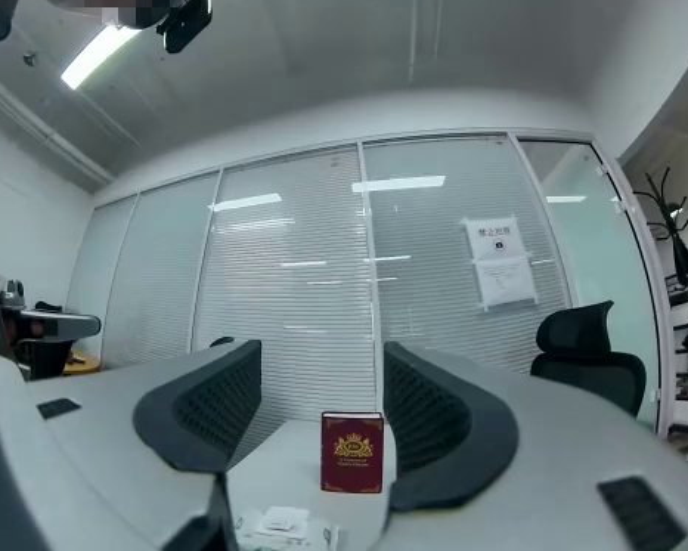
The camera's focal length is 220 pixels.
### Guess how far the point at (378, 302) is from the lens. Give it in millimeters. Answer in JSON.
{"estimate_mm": 1095}

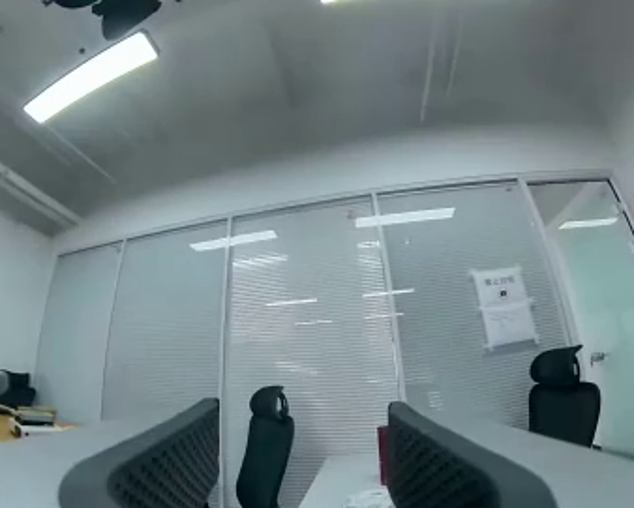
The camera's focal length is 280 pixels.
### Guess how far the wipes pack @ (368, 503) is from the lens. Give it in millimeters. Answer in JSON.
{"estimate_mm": 648}

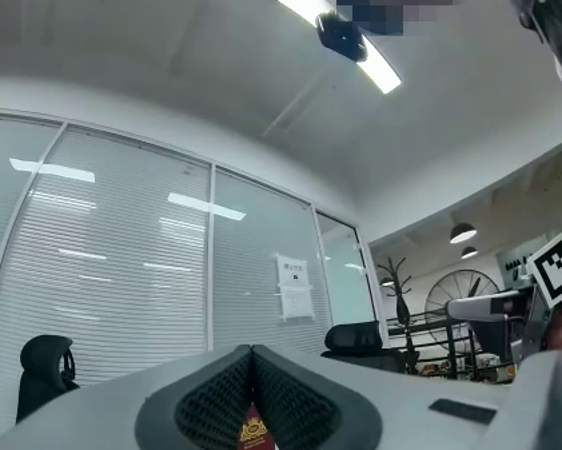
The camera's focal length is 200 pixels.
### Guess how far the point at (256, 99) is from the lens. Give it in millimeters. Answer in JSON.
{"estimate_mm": 2174}

